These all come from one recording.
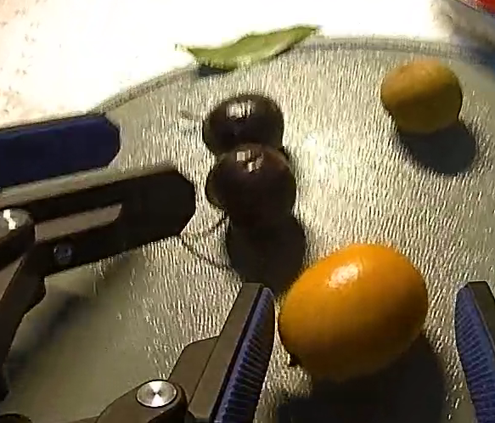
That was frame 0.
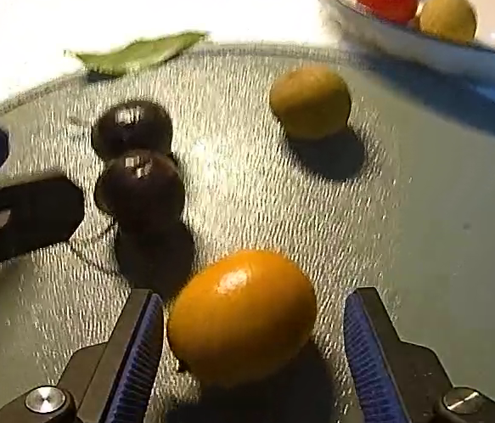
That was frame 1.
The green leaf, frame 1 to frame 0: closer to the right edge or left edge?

right edge

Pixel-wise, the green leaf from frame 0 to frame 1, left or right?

left

